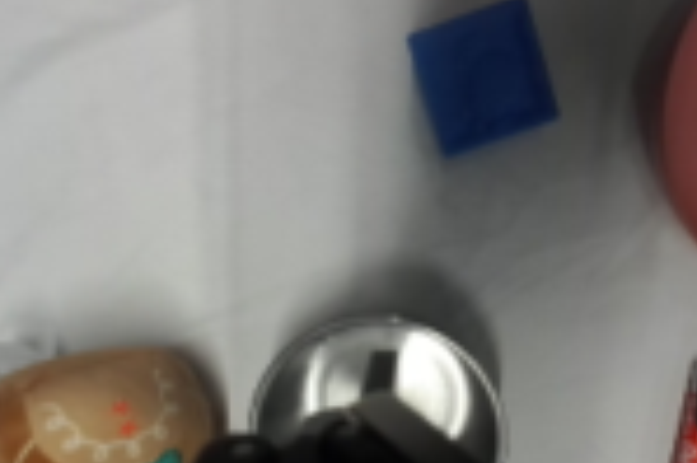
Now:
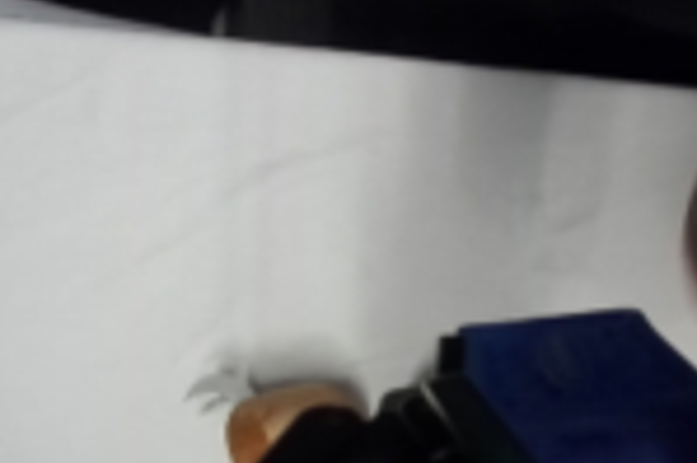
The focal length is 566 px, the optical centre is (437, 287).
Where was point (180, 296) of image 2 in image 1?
out of view
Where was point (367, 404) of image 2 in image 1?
[223, 376]
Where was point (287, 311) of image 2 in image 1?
[101, 251]
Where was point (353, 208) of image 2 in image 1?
[175, 100]
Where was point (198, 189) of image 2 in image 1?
out of view
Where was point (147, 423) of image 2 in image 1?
out of view
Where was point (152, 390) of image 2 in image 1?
out of view
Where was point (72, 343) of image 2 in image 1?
out of view
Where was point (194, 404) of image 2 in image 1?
out of view
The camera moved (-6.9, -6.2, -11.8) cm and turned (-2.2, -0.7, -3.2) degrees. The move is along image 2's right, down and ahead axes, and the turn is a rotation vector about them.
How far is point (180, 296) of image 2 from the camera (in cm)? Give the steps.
Same point in image 1: out of view, so can't triangulate
Depth by eye: about 44.2 cm
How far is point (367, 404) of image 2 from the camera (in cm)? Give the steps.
Same point in image 1: (223, 376)
Lens distortion: small
With the camera's turn undone = (223, 376) rotated by (2.2, 0.7, 3.2) degrees = (228, 342)
Parallax in x = 228 - 367 = -139 px
Pixels from centre = 228 - 437 = -209 px
Depth = (focal length * move right - pixels from centre * move ahead) / parallax = (566 * (-6.9) - (-209) * (-11.8)) / (-139) = (-3905.4 - 2466.2) / (-139) = -6371.6 / (-139) = 45.8 cm
